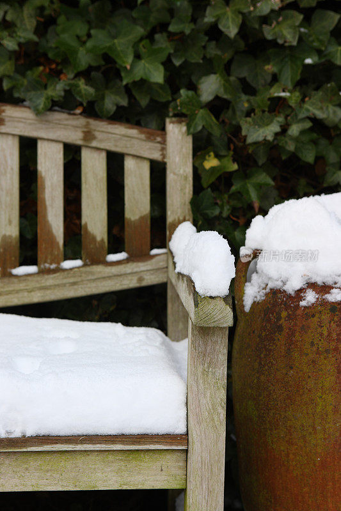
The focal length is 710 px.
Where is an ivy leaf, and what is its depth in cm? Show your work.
Location: (116, 43)
Edge pixels: (86, 46), (144, 32)
Size in pixels = √((144 - 86)² + (46 - 32)²) = 60 px
Real size ≈ 14.6 cm
Distance = focal length · real size / size in pixels = 710 · 14.6 / 60 = 172.8 cm
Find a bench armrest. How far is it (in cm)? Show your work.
Location: (201, 303)
Edge pixels: (168, 272), (231, 326)
Size in pixels = √((231 - 168)² + (326 - 272)²) = 83 px
Real size ≈ 14.2 cm
Distance = focal length · real size / size in pixels = 710 · 14.2 / 83 = 121.5 cm
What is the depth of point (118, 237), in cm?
198.0
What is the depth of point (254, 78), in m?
1.868
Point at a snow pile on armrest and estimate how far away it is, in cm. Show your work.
Location: (203, 259)
Edge pixels: (178, 225), (228, 293)
Size in pixels = √((228 - 178)² + (293 - 225)²) = 84 px
Real size ≈ 15.0 cm
Distance = focal length · real size / size in pixels = 710 · 15.0 / 84 = 126.8 cm
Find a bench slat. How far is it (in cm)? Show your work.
Location: (50, 202)
Edge pixels: (45, 269), (50, 141)
Size in pixels = √((50 - 45)² + (269 - 141)²) = 128 px
Real size ≈ 31.2 cm
Distance = focal length · real size / size in pixels = 710 · 31.2 / 128 = 173.1 cm
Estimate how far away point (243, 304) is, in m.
1.427
